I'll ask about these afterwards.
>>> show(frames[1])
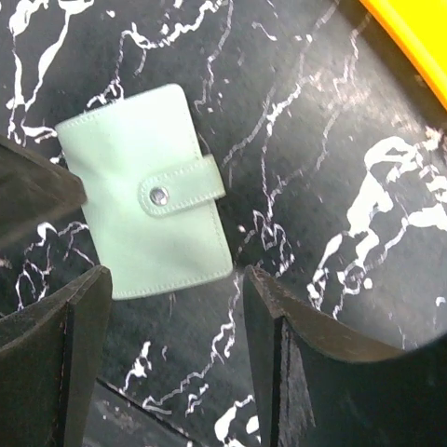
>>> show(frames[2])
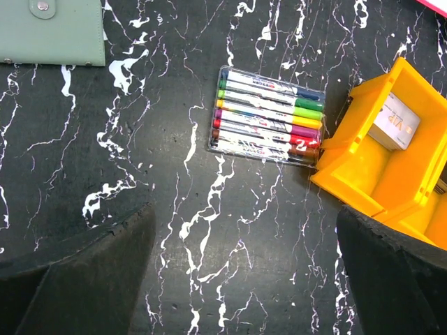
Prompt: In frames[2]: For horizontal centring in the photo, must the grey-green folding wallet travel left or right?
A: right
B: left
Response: A

